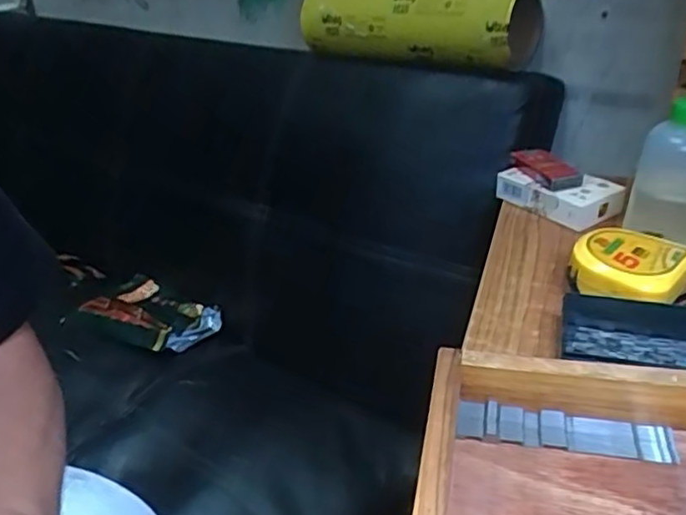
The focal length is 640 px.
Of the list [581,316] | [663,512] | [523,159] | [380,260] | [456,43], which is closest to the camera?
[663,512]

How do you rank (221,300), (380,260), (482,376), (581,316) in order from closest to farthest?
(482,376), (581,316), (380,260), (221,300)

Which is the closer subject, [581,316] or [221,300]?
[581,316]

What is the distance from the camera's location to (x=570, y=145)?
79.5cm

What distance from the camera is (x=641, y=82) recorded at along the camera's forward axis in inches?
27.83

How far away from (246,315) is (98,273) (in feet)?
1.150

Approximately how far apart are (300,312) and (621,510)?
774mm

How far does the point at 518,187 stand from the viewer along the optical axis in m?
0.545

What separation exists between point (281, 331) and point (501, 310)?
0.686 m

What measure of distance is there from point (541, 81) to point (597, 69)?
0.236 ft

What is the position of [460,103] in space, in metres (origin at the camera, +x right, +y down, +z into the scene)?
(0.148, -0.195, 0.803)

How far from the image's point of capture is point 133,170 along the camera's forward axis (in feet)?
3.850

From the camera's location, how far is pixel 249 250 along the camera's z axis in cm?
105.4

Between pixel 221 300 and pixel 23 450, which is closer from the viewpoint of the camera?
pixel 23 450

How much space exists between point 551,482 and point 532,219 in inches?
11.35

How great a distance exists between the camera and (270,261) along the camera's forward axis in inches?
40.67

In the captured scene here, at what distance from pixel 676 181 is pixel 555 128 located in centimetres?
34.6

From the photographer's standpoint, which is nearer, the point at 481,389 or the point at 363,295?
the point at 481,389

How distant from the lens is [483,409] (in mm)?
327

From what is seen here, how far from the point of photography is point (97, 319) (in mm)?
1016

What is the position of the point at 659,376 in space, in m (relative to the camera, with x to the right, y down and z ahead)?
(0.154, 0.058, 0.308)

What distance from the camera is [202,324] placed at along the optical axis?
1027 mm

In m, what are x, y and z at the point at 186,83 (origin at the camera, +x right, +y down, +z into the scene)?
(-0.263, -0.292, 1.088)
